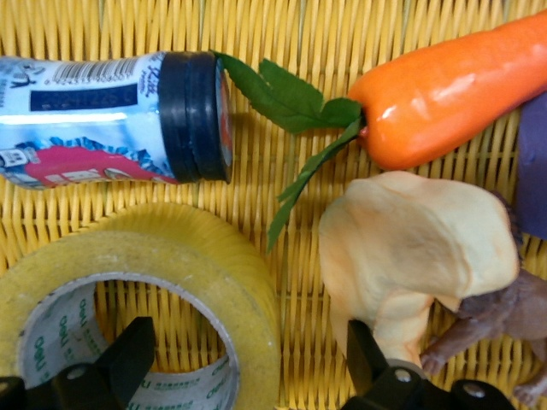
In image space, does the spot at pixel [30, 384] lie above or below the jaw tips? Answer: below
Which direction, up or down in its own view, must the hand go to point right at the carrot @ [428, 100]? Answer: up
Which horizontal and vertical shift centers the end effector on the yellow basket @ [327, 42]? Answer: right by 34 mm; up by 134 mm
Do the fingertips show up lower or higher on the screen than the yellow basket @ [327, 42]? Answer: lower
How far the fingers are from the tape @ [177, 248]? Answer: 73 mm
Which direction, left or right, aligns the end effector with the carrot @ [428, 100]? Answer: right
